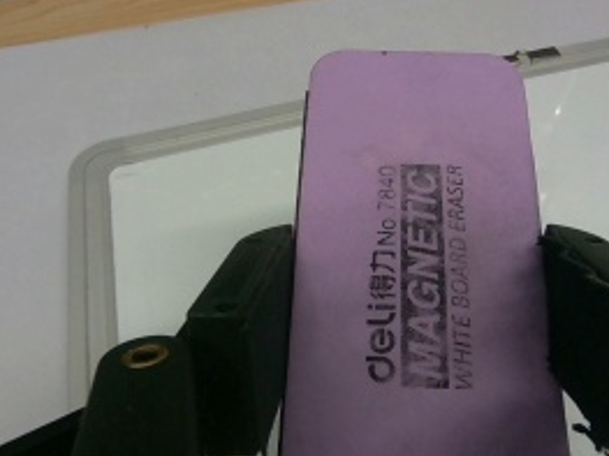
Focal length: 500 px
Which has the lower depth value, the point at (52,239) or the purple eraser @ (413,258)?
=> The purple eraser @ (413,258).
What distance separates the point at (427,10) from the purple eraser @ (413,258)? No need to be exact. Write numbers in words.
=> Twenty-eight centimetres.
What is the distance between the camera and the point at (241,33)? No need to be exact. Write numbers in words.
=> Thirty-two centimetres.
